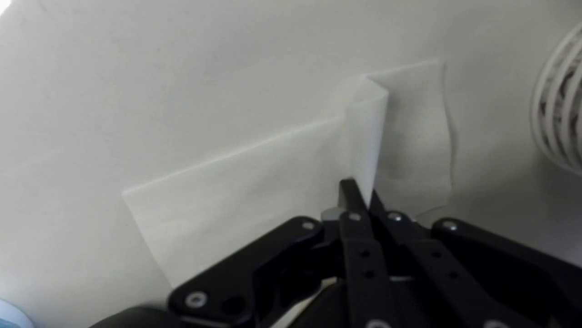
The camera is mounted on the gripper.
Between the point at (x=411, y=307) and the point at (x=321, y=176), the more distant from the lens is the point at (x=321, y=176).
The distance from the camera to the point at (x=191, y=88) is 159 millimetres.
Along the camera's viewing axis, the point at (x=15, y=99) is 158 millimetres out.
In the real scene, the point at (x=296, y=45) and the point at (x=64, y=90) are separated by 111 millimetres, point to point.
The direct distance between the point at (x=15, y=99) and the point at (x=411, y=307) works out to 189 millimetres.
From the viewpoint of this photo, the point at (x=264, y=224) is 184 millimetres away.
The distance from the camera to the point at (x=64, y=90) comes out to 157 millimetres.
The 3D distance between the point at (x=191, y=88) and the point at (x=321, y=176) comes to 78 millimetres.
